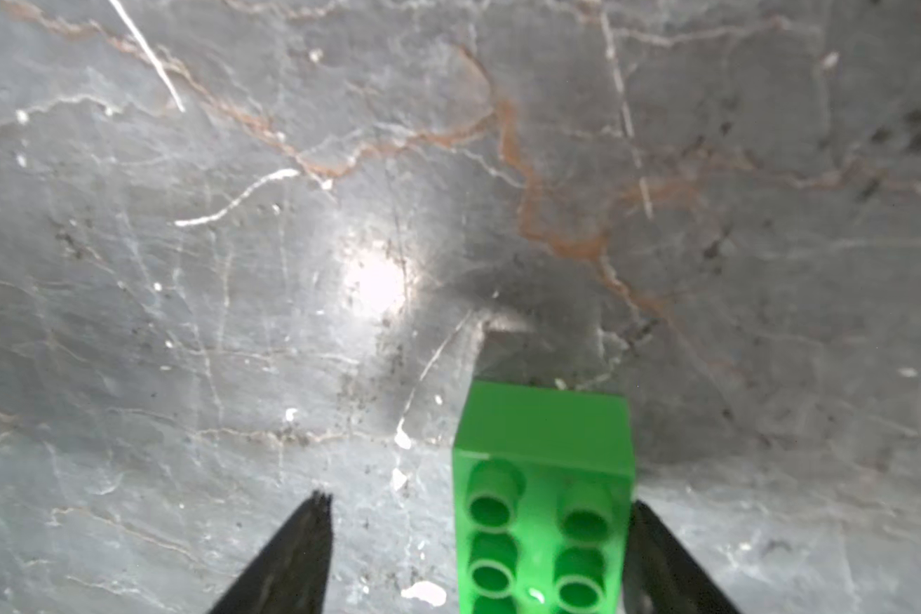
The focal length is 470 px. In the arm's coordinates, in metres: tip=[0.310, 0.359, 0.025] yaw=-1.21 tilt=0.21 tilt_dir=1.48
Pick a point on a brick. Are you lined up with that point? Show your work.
Brick: at (543, 525)
Spot straight below the gripper: (484, 524)
Gap right in the image ≈ 0.012 m
Gap up in the image ≈ 0.009 m
Image right, in the arm's axes = (cos(yaw), sin(yaw)) = (cos(-1.21), sin(-1.21)) = (0.353, -0.936)
Image up, in the arm's axes = (-sin(yaw), cos(yaw)) = (0.936, 0.353)
Move = gap right × image right + gap up × image up = 0.012 × (0.353, -0.936) + 0.009 × (0.936, 0.353) = (0.013, -0.008) m
New position = tip + move = (0.310, 0.359) + (0.013, -0.008) = (0.323, 0.351) m
Distance to move = √(0.013² + (-0.008)²) = 0.015 m
Lined up (within 0.02 m)? 0.015 < 0.02, so yes
